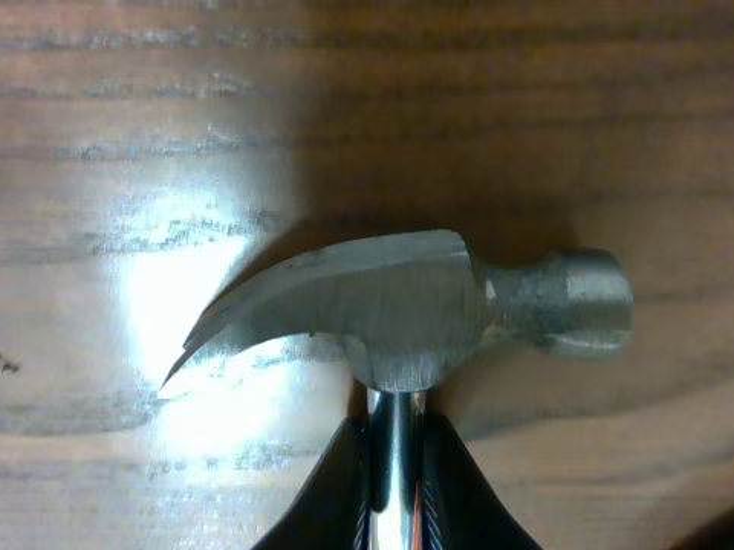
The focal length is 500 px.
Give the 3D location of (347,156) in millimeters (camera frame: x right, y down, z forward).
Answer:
(-3, -17, 71)

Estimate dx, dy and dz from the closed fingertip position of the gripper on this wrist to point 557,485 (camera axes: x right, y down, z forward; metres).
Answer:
(0.037, 0.010, 0.008)

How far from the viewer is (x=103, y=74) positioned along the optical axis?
0.221 ft

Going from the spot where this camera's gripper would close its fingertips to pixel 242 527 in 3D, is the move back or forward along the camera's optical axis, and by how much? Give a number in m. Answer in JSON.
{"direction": "forward", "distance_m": 0.018}

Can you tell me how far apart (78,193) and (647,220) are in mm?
87

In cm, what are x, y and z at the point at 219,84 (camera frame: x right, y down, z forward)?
(-2.0, -2.6, 6.7)

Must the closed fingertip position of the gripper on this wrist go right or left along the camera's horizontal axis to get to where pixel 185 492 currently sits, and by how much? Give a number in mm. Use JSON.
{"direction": "left", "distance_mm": 42}

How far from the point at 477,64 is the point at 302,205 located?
32mm

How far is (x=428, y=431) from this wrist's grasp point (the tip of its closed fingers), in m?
0.016

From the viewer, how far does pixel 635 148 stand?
6.9cm

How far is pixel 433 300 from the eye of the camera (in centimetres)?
6.4

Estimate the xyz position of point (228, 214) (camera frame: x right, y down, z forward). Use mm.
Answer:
(-21, -9, 76)

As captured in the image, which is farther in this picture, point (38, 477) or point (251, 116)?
point (38, 477)

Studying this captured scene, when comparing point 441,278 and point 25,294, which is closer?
point 441,278

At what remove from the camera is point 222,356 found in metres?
0.088

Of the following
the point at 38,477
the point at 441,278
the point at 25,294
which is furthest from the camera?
the point at 38,477

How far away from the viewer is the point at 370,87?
0.220 ft

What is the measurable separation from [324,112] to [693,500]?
0.111m

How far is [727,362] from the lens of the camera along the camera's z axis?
0.087 metres

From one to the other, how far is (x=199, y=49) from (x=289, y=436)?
70 millimetres

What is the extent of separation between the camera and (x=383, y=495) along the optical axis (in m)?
0.087

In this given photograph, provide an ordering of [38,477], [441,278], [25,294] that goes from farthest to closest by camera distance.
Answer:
[38,477] → [25,294] → [441,278]

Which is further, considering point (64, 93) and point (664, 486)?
point (664, 486)

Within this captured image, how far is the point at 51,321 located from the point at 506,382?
81 mm

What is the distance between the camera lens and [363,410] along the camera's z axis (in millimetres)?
94

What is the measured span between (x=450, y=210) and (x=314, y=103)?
2.5 centimetres

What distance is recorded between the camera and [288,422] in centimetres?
9.7
